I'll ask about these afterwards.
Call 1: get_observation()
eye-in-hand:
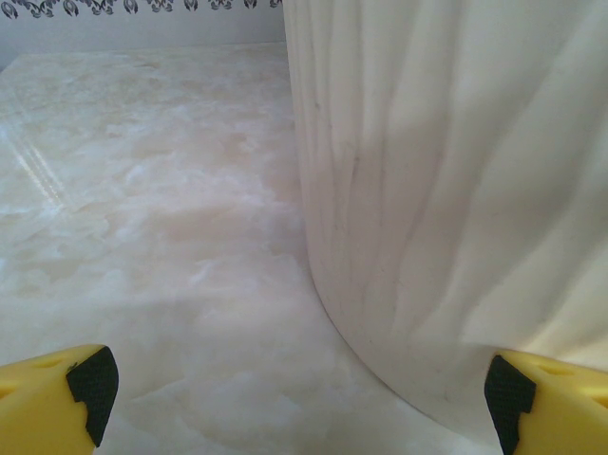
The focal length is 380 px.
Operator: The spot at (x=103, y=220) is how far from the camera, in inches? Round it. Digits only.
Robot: 9
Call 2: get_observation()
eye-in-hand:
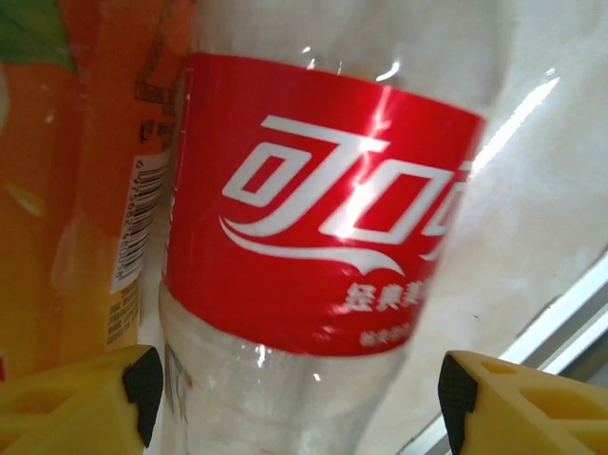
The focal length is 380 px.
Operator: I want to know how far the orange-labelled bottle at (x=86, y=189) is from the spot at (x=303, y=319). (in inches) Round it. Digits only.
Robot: 2
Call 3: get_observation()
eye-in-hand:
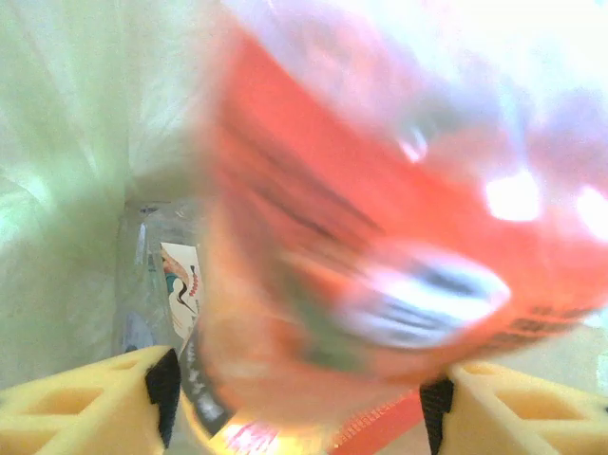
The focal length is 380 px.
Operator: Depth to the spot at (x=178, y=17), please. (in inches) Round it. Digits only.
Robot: 6
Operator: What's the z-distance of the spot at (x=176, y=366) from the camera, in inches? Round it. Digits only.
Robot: 4
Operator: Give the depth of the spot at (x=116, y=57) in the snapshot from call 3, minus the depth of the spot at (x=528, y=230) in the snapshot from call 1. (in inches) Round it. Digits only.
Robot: 3
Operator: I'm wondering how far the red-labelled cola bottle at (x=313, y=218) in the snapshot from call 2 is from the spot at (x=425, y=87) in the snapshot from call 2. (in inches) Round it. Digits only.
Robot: 3
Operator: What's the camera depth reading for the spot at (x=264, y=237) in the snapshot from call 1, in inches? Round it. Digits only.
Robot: 9
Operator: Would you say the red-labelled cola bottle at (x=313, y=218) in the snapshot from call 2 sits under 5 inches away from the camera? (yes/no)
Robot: Yes
